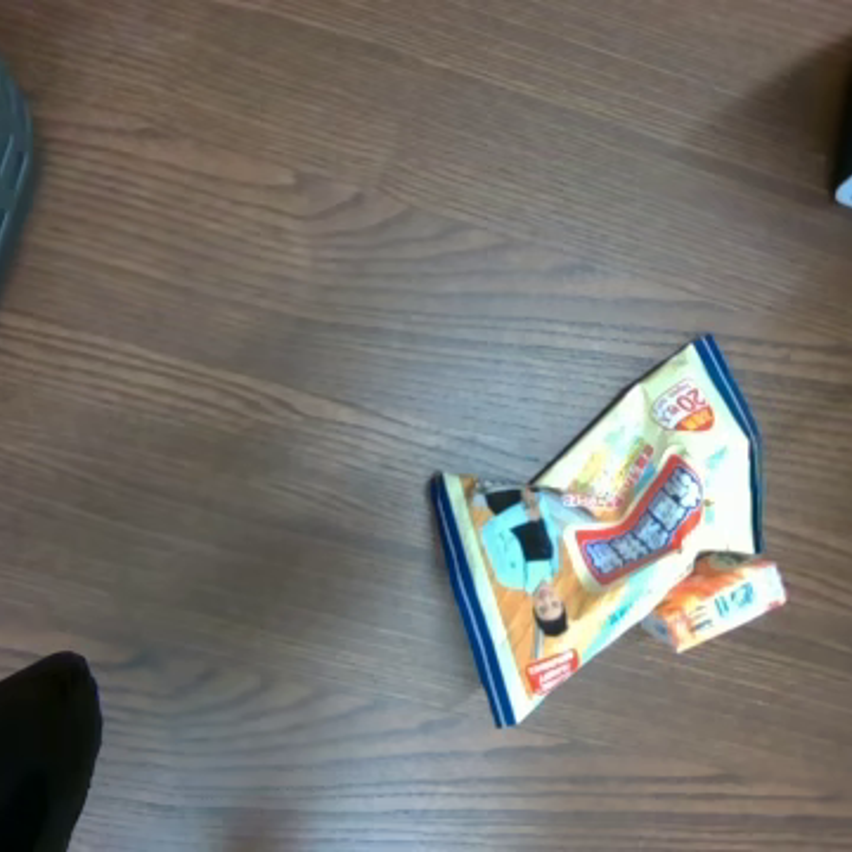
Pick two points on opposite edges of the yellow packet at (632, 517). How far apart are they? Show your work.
Real size ≈ 19.5 cm
Edges: (463, 607), (758, 452)
Size in the image = √((758 − 463)² + (607 − 452)²) = 333 px
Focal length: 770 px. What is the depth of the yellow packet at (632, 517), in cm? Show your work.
Distance = focal length × real size ÷ size in the image = 770 × 19.5 ÷ 333 = 45.1 cm
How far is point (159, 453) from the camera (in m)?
0.43
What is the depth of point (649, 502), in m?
0.43
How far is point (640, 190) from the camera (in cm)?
48.3
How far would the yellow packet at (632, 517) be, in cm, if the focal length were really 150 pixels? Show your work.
Distance = focal length × real size ÷ size in the image = 150 × 19.5 ÷ 333 = 8.8 cm
